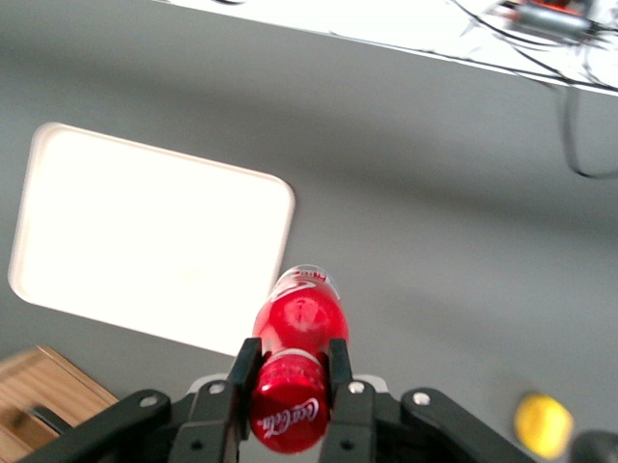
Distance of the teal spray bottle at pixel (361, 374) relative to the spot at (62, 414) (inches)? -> Not in this picture.
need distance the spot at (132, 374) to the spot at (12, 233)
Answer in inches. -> 10.7 inches.
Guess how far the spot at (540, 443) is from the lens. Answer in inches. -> 20.2 inches.
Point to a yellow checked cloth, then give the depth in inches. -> Yellow checked cloth not found.
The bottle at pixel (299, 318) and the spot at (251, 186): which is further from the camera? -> The spot at (251, 186).
